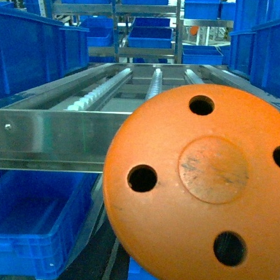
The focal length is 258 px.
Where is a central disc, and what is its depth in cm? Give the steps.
Pixel: (216, 190)
Opposite edges: (178, 169), (248, 169)
Apparent size = 248 - 178 = 70 px
Physical size ≈ 2.0 cm
Depth = focal length * physical size / apparent size = 258 * 2.0 / 70 = 7.4 cm
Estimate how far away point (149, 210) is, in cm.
7.2
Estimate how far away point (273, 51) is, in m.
0.62
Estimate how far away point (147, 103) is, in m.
0.08
